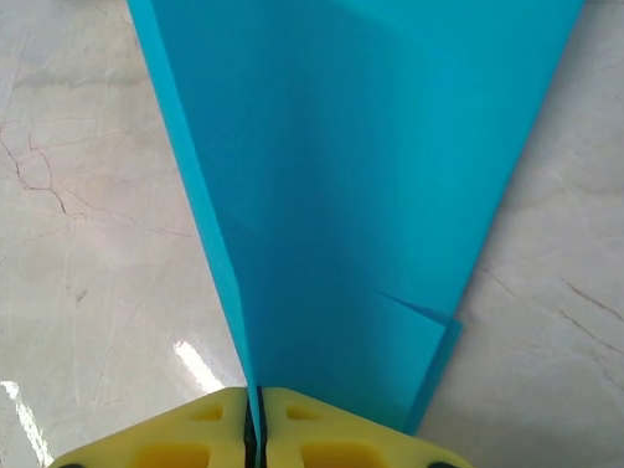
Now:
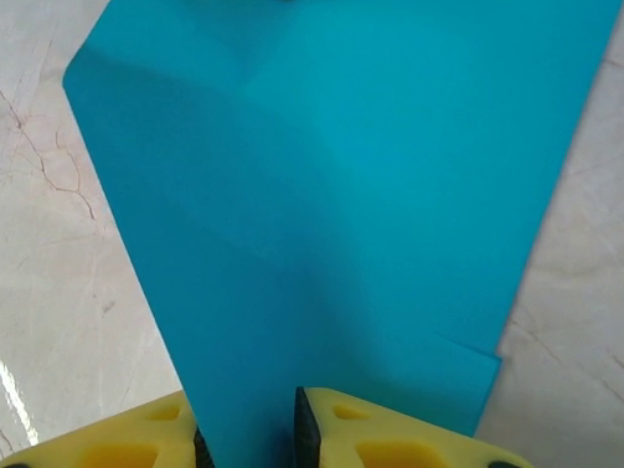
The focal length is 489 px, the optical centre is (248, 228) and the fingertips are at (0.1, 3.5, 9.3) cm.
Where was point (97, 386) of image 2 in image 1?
[73, 376]
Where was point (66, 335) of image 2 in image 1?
[42, 329]
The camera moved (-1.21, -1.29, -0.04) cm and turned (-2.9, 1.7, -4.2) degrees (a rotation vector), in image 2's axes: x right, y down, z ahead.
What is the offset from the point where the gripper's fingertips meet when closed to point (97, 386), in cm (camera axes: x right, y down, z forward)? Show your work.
Match in image 1: (73, 376)
Lens distortion: small
Without the rotation = (73, 376) rotated by (2.9, -1.7, 4.2) degrees = (49, 337)
Disparity in y = 337 - 386 = -49 px
Pixels from centre = 337 - 228 = 109 px
Depth = (focal length * move down - pixels from centre * move ahead) / disparity = (489 * (-1.29) - 109 * (-0.04)) / (-49) = (-630.81 - (-4.36)) / (-49) = -626.45 / (-49) = 12.8 cm
Right of the camera = (x - centre x) * depth / focal length = (97 - 248) * 12.8 / 489 = -4.0 cm
Down from the camera = (y - centre y) * depth / focal length = (386 - 228) * 12.8 / 489 = 4.1 cm
Offset = (right, down, depth) - fingertips = (-4.0, 4.1, 12.8) - (0.1, 3.5, 9.3) = (-4.1, 0.6, 3.5) cm
Between the fingers? no
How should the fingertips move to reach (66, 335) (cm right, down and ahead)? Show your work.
Match in image 1: (42, 329)
Lens distortion: small
Without the rotation = (42, 329) rotated by (2.9, -1.7, 4.2) degrees = (21, 289)
Disparity in y = 289 - 335 = -46 px
Pixels from centre = 289 - 228 = 61 px
Depth = (focal length * move down - pixels from centre * move ahead) / disparity = (489 * (-1.29) - 61 * (-0.04)) / (-46) = (-630.81 - (-2.44)) / (-46) = -628.37 / (-46) = 13.7 cm
Right of the camera = (x - centre x) * depth / focal length = (66 - 248) * 13.7 / 489 = -5.1 cm
Down from the camera = (y - centre y) * depth / focal length = (335 - 228) * 13.7 / 489 = 3.0 cm
Offset = (right, down, depth) - fingertips = (-5.1, 3.0, 13.7) - (0.1, 3.5, 9.3) = (-5.2, -0.5, 4.4) cm
Between the fingers? no
